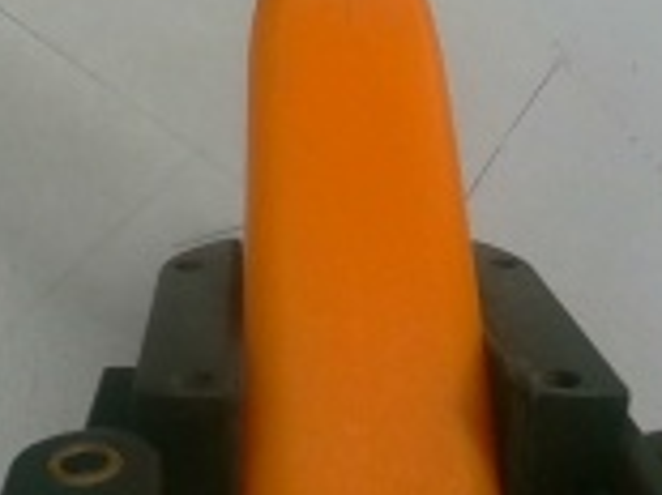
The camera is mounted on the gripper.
Prompt: How far from the camera would you say the handle @ (343, 74) is? In metres, please.
Response: 0.110 meters

Prompt: How far from the camera would you say the spot at (237, 172) is? In metres, please.
Response: 0.201 meters

Prompt: How far from the camera would you say the spot at (301, 317) is? In metres, please.
Response: 0.088 meters

Prompt: How far from the camera would you say the spot at (313, 381) is? In metres, please.
Response: 0.084 meters

